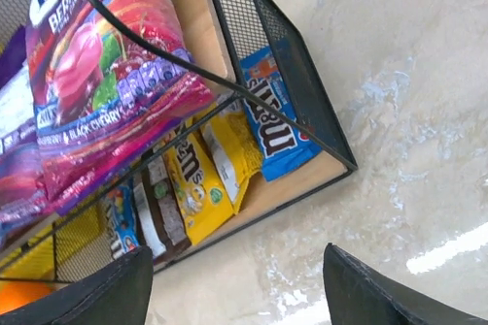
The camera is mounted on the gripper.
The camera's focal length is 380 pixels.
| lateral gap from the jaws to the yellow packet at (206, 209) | 30mm to the left |
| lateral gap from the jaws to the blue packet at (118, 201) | 136mm to the left |
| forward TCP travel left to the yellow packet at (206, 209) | 154mm |
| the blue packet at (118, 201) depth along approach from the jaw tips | 200mm |
